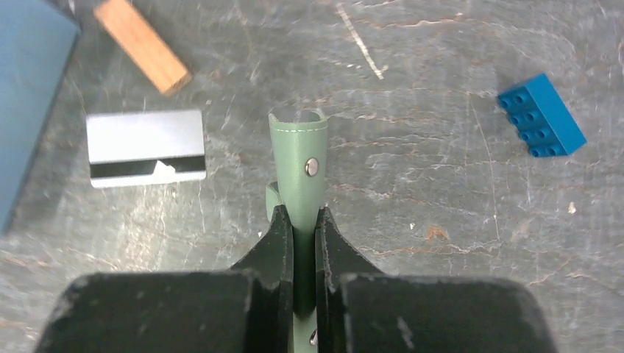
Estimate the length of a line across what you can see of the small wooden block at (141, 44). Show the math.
Real size ≈ 2.5 cm
Endpoints: (129, 55), (156, 33)
Size in pixels = √((156 − 129)² + (55 − 33)²) = 35 px
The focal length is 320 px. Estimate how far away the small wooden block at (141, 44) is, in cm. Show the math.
Distance from the camera = focal length × real size ÷ size in pixels = 320 × 2.5 ÷ 35 = 22.9 cm
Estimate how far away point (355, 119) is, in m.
0.255
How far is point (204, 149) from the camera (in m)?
0.244
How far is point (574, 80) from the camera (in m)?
0.273
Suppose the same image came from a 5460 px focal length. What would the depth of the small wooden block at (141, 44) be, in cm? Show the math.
Distance from the camera = focal length × real size ÷ size in pixels = 5460 × 2.5 ÷ 35 = 390.0 cm
